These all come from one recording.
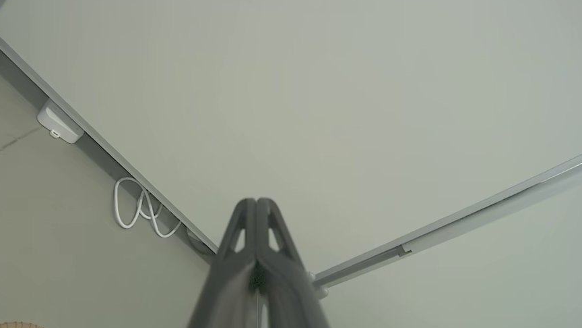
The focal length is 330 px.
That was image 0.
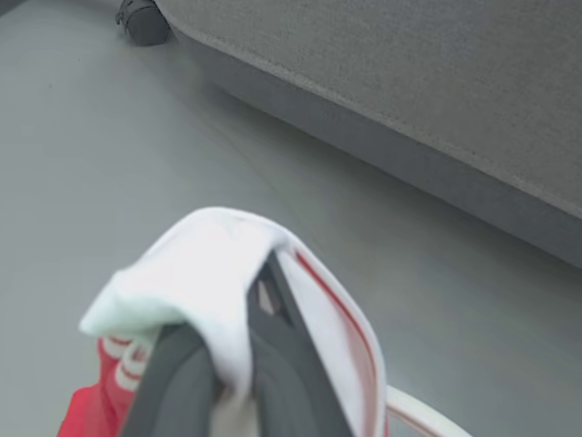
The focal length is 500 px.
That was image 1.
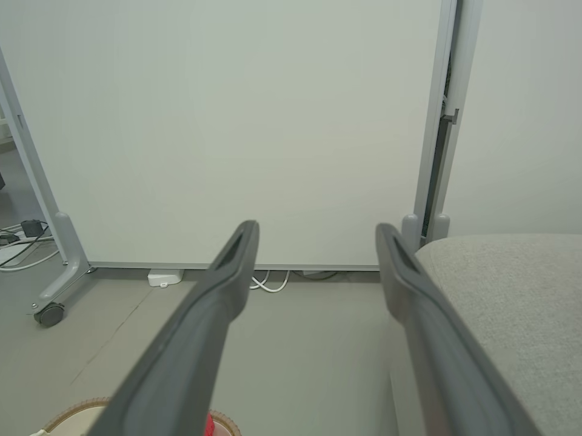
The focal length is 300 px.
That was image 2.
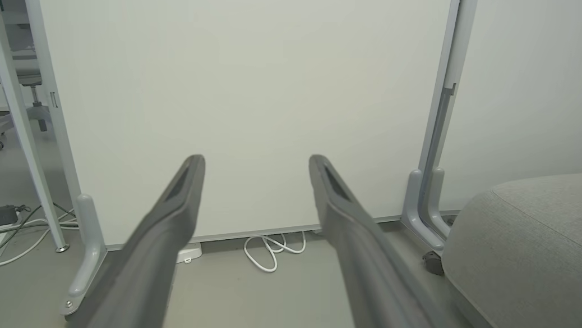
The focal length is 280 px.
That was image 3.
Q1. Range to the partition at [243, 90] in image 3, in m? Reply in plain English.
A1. About 0.652 m from the camera.

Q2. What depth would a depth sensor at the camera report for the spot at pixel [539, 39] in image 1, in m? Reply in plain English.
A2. I'd say 0.283 m.

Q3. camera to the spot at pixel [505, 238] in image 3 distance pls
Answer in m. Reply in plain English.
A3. The depth is 0.520 m.

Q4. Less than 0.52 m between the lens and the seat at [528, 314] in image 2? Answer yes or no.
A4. Yes

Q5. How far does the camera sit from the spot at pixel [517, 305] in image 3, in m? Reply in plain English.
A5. The spot at pixel [517, 305] in image 3 sits about 0.495 m away.

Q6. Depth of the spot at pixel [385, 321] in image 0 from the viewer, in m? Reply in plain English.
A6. 1.041 m or so.

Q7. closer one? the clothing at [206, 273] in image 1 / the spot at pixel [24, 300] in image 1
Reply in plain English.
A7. It looks like the clothing at [206, 273] in image 1 is nearer.

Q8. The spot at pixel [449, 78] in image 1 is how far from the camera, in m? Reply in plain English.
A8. Its depth is about 0.325 m.

